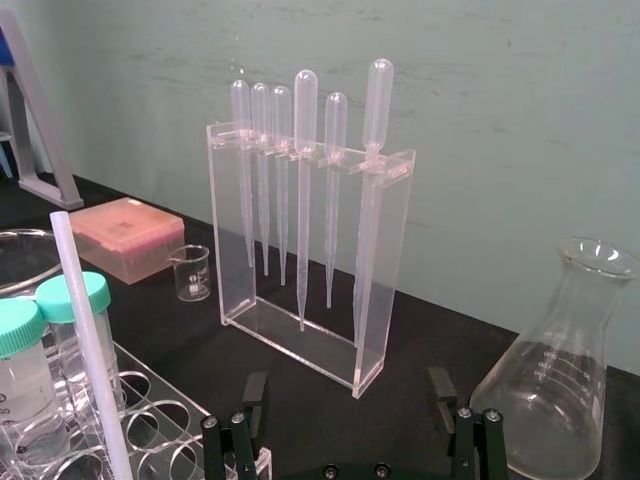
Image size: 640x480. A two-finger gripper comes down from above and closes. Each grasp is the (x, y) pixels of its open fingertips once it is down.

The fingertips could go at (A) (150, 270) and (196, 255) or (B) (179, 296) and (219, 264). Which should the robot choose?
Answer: B

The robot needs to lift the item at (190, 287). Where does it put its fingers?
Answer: [[168, 285], [214, 267]]

